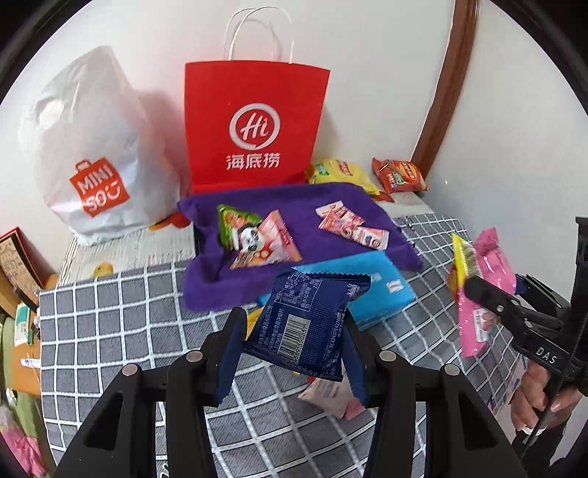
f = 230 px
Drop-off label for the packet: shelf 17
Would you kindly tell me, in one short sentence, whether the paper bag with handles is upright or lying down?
The paper bag is standing upright.
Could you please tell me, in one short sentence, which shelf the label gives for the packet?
The label gives shelf 17.
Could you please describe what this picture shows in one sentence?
A black gripper holds a dark blue packet above a grey checked cover, with colourful snack packets, a purple item and shopping bags around it, while a second gripper at the right holds a pink and yellow packet.
Which sits closer to the camera, the dark blue snack packet at [307, 324] or the checked bedspread at [110, 313], in this frame?
dark blue snack packet
Can you measure the yellow packet at [342, 175] to the orange packet at [399, 177]? [inches] No need to be exact. Number only.
8
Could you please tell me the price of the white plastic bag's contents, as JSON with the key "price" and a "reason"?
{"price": null, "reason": "The price can't be told from the photo."}
Along the viewing direction, how far away is the point at [265, 246]? [inches] No need to be exact. Number only.
12
Estimate the camera's range to pixel [409, 135]. [inches] No need to be exact. Number only.
23
